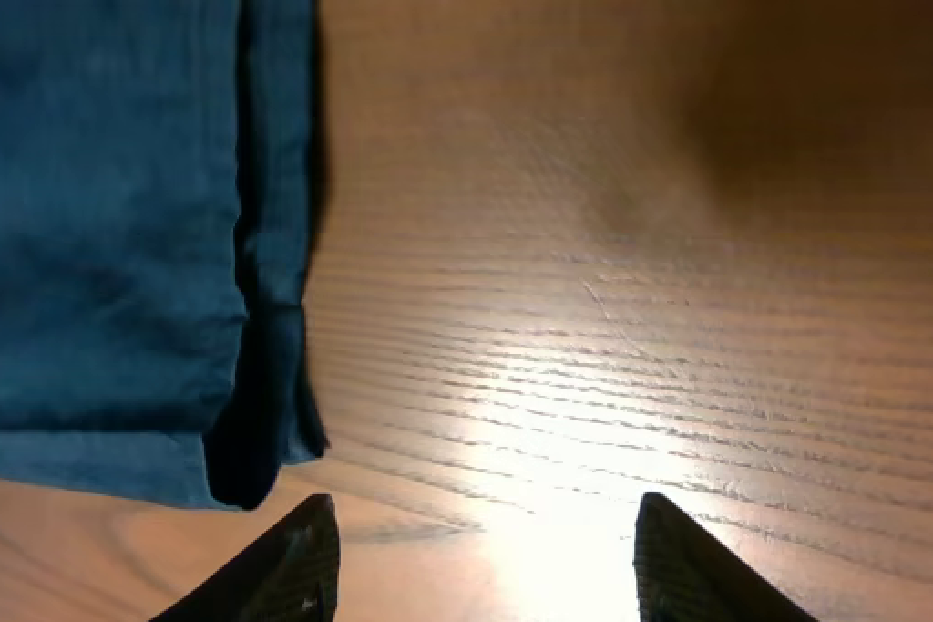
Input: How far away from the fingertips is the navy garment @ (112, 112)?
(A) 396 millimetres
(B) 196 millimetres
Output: (B) 196 millimetres
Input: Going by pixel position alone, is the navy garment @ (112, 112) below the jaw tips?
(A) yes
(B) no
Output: (B) no
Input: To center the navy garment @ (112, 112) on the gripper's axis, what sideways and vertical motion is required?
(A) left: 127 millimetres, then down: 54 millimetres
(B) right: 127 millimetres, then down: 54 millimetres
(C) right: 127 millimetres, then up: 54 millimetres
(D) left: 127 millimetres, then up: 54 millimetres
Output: (D) left: 127 millimetres, then up: 54 millimetres
